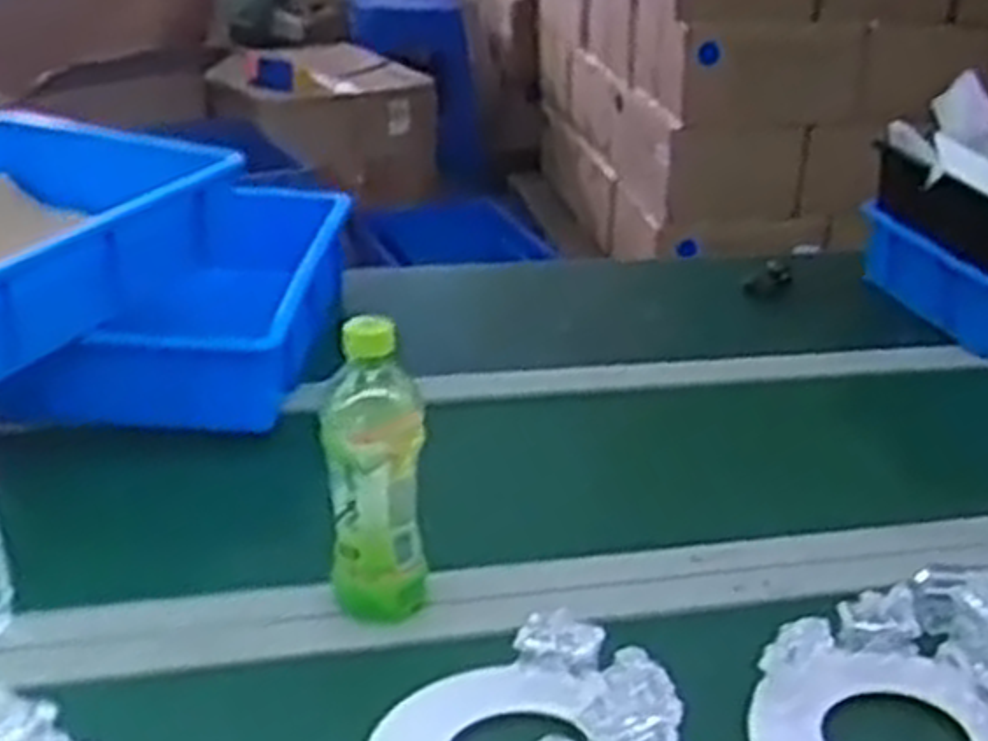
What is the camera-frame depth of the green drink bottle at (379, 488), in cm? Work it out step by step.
Edge pixels: (364, 315), (387, 623)
Actual size parallel to the image plane ≈ 21.0 cm
Size in pixels = √((387 − 364)² + (623 − 315)²) = 309 px
Focal length ≈ 1380 px
Depth = focal length × actual size ÷ size in pixels = 1380 × 21.0 ÷ 309 = 93.8 cm
